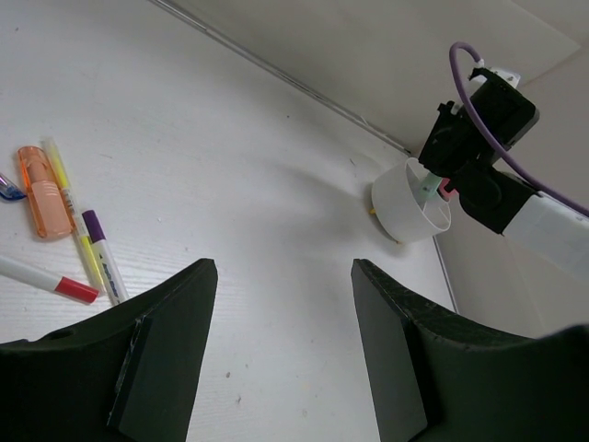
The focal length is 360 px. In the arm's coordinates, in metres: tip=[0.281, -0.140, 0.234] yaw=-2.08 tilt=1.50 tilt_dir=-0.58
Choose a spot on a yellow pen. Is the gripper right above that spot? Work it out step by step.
Yellow pen: at (83, 237)
Going straight down, the gripper lands at: (105, 362)
Offset right in the image: about -0.047 m
Offset up in the image: about 0.097 m
Image right, in the arm's axes = (cos(yaw), sin(yaw)) = (cos(-2.08), sin(-2.08)) = (-0.487, -0.873)
Image up, in the arm's axes = (-sin(yaw), cos(yaw)) = (0.873, -0.487)
Move = offset right * image right + offset up * image up = -0.047 * (-0.487, -0.873) + 0.097 * (0.873, -0.487) = (0.108, -0.006) m
Goal = tip + move = (0.281, -0.140) + (0.108, -0.006) = (0.389, -0.146) m
Distance to move = sqrt(0.108^2 + (-0.006)^2) = 0.108 m
Lined up (within 0.02 m)? 0.108 >= 0.02, so no
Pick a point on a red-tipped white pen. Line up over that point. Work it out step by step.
Red-tipped white pen: at (35, 276)
Going straight down, the gripper lands at: (105, 362)
Offset right in the image: about -0.070 m
Offset up in the image: about 0.053 m
Image right, in the arm's axes = (cos(yaw), sin(yaw)) = (cos(-2.08), sin(-2.08)) = (-0.487, -0.873)
Image up, in the arm's axes = (-sin(yaw), cos(yaw)) = (0.873, -0.487)
Move = offset right * image right + offset up * image up = -0.070 * (-0.487, -0.873) + 0.053 * (0.873, -0.487) = (0.080, 0.035) m
Goal = tip + move = (0.281, -0.140) + (0.080, 0.035) = (0.361, -0.105) m
Distance to move = sqrt(0.080^2 + 0.035^2) = 0.087 m
Lined up before moving (within 0.02 m)? 0.087 >= 0.02, so no
